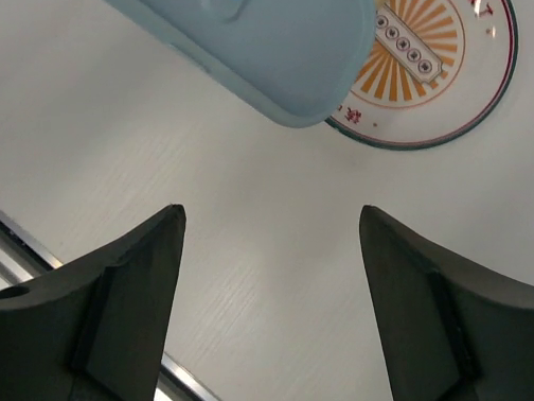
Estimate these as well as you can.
If the white sunburst plate seen at x=437, y=71 were knocked straight sideways toward the farther of the photo's left and right edges, which edge would it head for, right or left? Return JSON.
=> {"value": "left"}
If you pull the white sunburst plate seen at x=437, y=71 toward the centre of the photo, on which side of it are you, left or right? Return JSON.
=> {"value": "left"}
